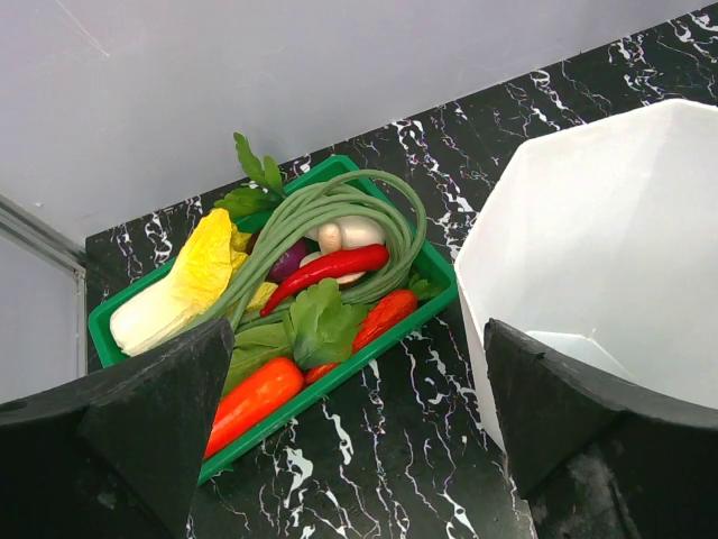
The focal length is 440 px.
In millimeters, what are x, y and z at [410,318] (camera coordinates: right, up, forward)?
(50, -45, 446)

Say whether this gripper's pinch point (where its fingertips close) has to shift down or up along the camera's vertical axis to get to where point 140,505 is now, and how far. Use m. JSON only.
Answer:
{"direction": "down", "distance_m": 0.029}

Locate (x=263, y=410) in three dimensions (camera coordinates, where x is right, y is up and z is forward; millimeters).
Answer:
(-94, -131, 420)

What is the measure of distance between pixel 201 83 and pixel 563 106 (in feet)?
1.604

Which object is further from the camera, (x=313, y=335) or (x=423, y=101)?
(x=423, y=101)

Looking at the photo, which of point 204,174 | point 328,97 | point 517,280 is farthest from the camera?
point 204,174

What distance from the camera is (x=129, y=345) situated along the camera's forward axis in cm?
49.0

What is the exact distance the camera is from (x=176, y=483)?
10.6 centimetres

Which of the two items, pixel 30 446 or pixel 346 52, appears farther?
pixel 346 52

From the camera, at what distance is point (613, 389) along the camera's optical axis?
3.40 inches

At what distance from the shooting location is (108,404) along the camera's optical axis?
77mm

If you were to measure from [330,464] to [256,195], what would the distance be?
31.5 centimetres

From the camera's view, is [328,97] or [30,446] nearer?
[30,446]

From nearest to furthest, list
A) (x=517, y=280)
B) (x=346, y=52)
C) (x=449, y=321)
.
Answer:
(x=517, y=280) → (x=449, y=321) → (x=346, y=52)

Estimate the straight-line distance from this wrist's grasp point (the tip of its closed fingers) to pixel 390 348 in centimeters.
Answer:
35.9

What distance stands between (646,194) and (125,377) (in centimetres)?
32.4

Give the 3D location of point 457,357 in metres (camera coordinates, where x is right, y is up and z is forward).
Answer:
(0.106, -0.093, 0.483)

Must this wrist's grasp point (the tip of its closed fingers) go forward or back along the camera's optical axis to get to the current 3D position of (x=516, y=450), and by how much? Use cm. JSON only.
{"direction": "back", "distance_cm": 3.1}

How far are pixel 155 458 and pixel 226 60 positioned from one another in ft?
1.674

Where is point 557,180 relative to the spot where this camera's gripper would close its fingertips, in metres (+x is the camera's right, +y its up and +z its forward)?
(0.124, 0.077, 0.120)

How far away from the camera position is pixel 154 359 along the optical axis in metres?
0.102

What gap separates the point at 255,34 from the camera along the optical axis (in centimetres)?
48.8

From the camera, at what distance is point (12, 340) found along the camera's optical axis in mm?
504

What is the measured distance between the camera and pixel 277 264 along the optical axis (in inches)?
20.50

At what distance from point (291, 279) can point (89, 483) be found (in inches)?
15.99

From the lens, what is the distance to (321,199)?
496 mm

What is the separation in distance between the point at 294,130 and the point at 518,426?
57.2 cm
